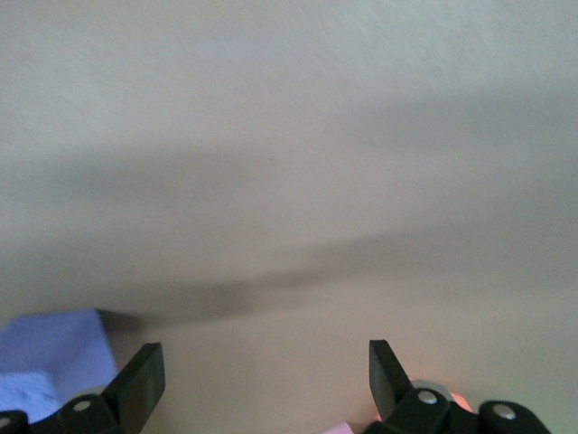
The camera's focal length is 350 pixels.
Relative to the hand, does the purple block at (x=55, y=354) fall on the left or right? Tell me briefly.
Answer:
Left, as far as I can tell.
remaining fingertip advance to the purple block at (x=55, y=354)? Roughly is fine. Tell me briefly.
Answer:
Still 4 centimetres.
